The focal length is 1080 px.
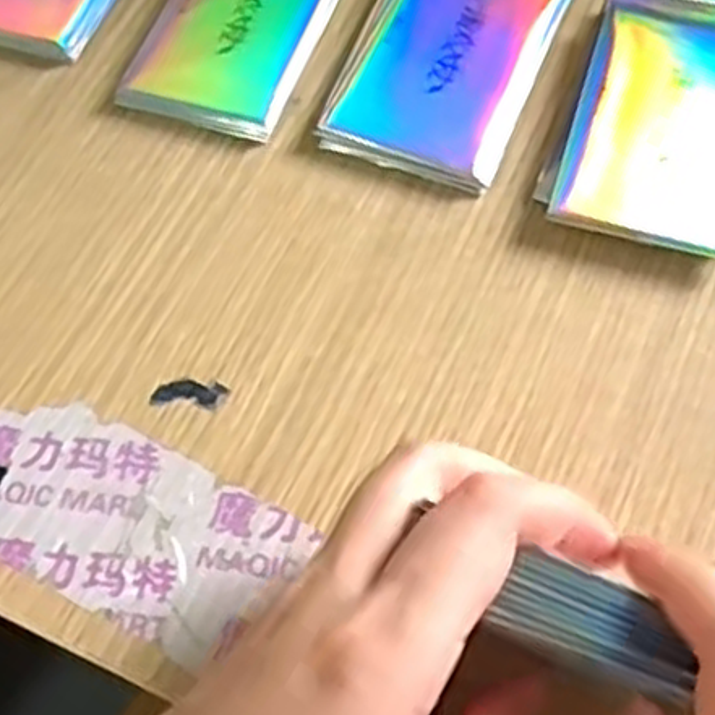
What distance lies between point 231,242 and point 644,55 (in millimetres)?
155

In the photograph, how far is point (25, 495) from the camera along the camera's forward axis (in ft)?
1.041

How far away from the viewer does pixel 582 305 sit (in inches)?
13.09

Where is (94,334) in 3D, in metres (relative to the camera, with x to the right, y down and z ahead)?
(-0.082, -0.007, 0.341)

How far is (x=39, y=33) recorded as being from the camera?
1.312 feet

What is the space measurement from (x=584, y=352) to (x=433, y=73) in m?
0.114

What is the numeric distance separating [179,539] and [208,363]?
2.17 inches

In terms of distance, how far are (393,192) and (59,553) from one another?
15.3 centimetres

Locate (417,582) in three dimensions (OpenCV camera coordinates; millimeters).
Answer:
(12, 45, 221)

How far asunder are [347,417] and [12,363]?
0.107 metres

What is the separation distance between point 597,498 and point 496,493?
0.273ft

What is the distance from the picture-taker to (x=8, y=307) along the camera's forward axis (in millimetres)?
349

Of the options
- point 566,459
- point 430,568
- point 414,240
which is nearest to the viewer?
point 430,568

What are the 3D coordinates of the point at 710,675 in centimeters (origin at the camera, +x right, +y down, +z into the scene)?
(6.7, 6.0, 20.9)

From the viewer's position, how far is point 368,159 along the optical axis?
35.9 centimetres

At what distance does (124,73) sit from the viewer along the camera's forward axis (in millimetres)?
388

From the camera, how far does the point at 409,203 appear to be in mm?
353

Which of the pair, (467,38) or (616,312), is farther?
(467,38)

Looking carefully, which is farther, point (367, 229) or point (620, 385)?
point (367, 229)

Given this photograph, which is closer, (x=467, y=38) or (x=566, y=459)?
(x=566, y=459)

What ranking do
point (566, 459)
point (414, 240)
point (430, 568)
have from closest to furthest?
point (430, 568)
point (566, 459)
point (414, 240)

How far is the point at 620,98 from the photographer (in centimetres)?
35.5

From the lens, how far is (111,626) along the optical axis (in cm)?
29.9
